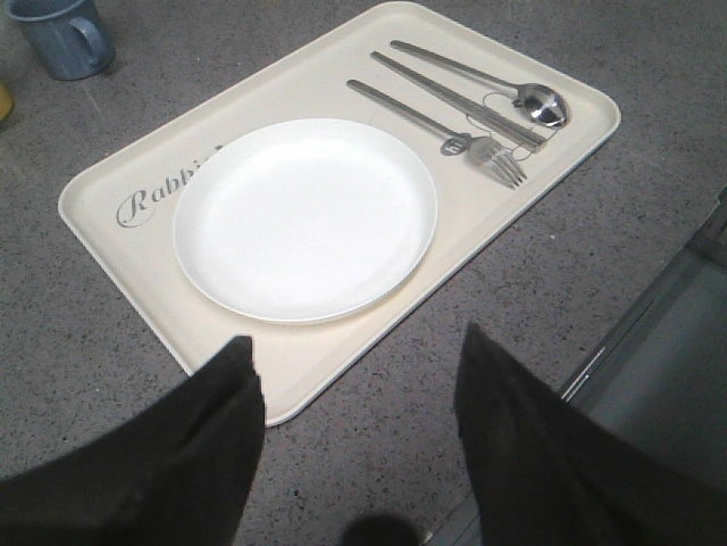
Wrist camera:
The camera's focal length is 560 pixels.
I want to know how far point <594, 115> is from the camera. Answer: 447 mm
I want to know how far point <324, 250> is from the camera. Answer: 384 mm
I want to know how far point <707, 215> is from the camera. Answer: 380 mm
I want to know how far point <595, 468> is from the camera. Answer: 72 mm
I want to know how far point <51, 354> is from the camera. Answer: 353 mm
